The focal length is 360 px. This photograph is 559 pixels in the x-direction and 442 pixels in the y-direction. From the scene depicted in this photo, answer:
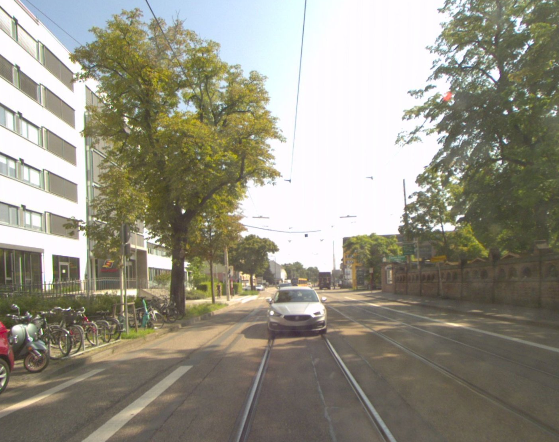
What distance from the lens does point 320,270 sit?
77.9m

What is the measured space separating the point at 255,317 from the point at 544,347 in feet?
40.4

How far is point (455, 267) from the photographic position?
76.0 ft

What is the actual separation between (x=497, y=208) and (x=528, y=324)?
1132 centimetres

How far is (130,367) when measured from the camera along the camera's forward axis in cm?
756

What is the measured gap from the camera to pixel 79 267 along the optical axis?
98.9 ft

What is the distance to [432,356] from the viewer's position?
24.1 feet

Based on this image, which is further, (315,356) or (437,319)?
(437,319)

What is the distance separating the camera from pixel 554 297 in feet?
46.2

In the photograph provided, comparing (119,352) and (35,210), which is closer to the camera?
(119,352)

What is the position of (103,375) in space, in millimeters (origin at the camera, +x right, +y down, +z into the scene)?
(-3563, 3090, 6917)

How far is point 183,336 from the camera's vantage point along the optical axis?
1193cm

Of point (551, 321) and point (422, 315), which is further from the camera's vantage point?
point (422, 315)

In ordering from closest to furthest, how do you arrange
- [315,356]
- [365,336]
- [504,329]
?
[315,356] < [365,336] < [504,329]

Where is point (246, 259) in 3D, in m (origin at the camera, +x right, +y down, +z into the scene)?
(-4.83, 5.79, 53.49)

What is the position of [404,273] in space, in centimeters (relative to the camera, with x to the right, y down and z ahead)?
(1142, 486, 3280)

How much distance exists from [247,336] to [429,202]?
23614 mm

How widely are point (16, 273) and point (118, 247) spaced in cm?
1674

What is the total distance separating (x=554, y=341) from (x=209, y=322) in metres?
12.9

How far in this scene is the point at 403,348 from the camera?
8.25 m

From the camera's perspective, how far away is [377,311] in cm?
1904

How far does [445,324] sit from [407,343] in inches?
185

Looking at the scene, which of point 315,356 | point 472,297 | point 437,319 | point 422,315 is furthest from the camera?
point 472,297
